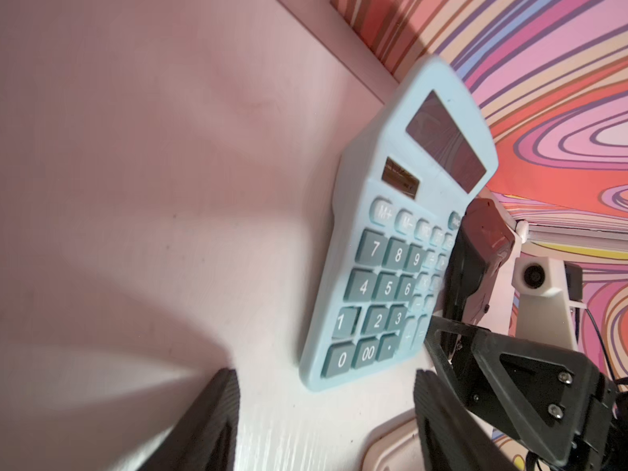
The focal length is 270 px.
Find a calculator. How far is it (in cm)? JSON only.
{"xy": [419, 163], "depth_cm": 12.2}
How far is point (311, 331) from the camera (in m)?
0.110
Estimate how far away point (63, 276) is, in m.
0.064
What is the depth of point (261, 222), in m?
0.103
